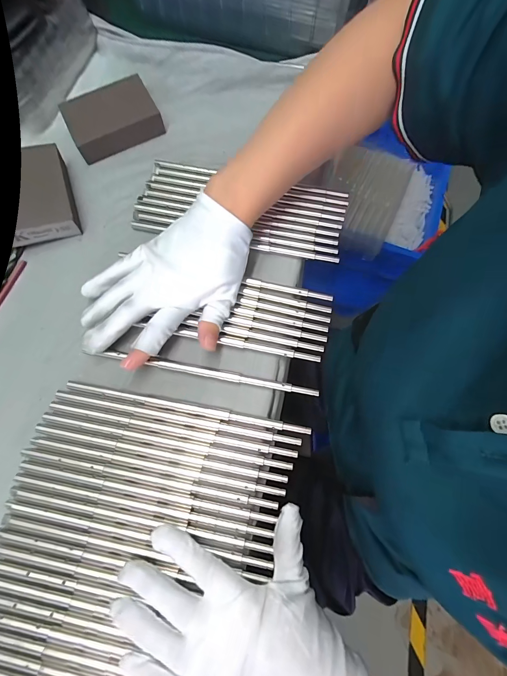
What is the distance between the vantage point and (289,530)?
22.6 cm

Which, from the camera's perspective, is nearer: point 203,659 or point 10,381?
point 203,659

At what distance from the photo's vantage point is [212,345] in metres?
0.262

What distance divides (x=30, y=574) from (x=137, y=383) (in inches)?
6.13

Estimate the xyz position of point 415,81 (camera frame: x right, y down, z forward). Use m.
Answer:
(0.113, -0.179, 0.216)

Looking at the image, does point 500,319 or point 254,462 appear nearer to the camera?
point 500,319

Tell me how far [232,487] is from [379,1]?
383 mm

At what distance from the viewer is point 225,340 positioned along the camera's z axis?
0.280 m

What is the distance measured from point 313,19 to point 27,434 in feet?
1.696

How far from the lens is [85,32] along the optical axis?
1.255ft

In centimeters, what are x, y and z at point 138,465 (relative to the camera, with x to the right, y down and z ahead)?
(-9.4, 10.4, 25.1)

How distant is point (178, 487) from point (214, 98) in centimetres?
41.3

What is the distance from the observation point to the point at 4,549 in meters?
0.235

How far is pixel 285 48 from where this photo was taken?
1.257 ft

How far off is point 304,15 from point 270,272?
301mm

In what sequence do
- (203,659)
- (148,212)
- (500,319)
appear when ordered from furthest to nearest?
1. (148,212)
2. (203,659)
3. (500,319)

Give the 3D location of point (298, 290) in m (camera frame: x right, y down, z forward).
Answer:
(0.043, -0.045, 0.292)

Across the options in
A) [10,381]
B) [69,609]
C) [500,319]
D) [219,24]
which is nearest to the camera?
[500,319]

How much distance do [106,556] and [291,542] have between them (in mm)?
139

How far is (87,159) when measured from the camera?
340 millimetres

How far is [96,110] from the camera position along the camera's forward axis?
13.25 inches

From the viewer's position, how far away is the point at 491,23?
0.570 feet
